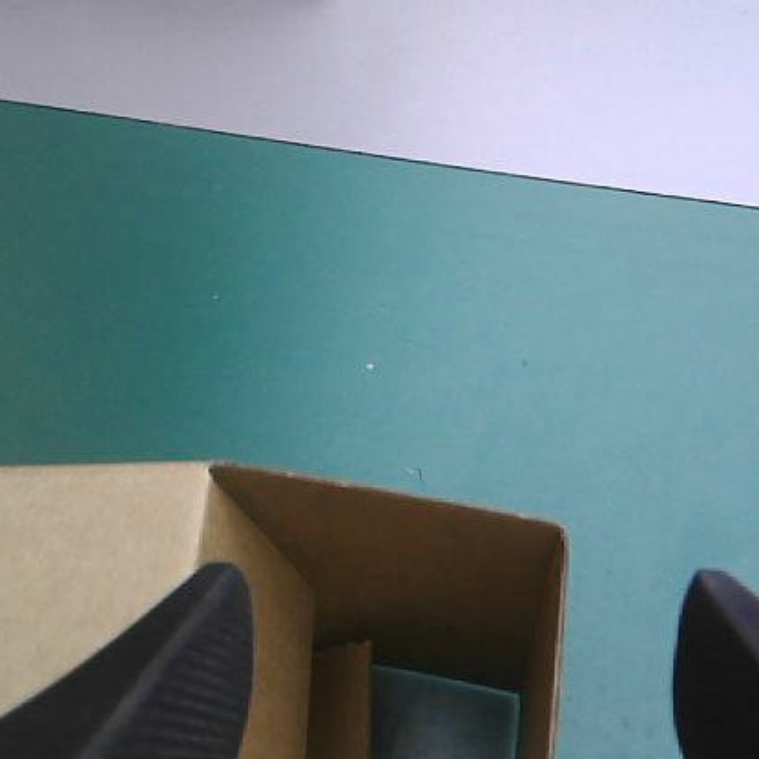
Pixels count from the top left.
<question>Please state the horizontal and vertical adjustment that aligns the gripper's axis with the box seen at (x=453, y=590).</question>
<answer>It's 0.1 in left and 4.2 in down in the gripper's frame.</answer>
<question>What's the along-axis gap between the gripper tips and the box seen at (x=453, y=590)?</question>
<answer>It's 6.8 in.</answer>
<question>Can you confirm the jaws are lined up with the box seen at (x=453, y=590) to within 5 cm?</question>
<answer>no</answer>
